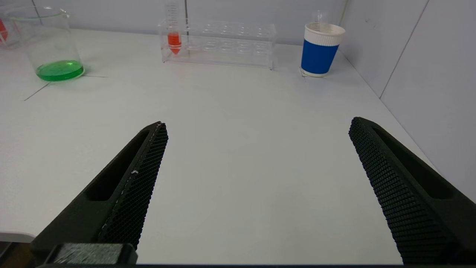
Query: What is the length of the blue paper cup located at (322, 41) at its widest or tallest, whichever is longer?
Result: ~4.2 in
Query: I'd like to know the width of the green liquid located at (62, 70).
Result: ~1.3 in
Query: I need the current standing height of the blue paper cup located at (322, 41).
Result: ~3.5 in
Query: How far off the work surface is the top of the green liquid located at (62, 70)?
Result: ~1.2 in
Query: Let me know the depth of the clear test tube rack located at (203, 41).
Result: ~24.9 in
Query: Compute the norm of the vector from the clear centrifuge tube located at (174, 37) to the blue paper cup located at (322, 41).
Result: ~11.5 in
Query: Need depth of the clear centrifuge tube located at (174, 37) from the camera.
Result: ~19.6 in
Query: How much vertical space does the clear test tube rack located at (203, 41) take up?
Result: ~1.3 in
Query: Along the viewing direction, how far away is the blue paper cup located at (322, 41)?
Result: ~17.8 in
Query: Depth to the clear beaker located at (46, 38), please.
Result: ~15.1 in
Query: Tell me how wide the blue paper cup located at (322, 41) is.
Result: ~2.4 in
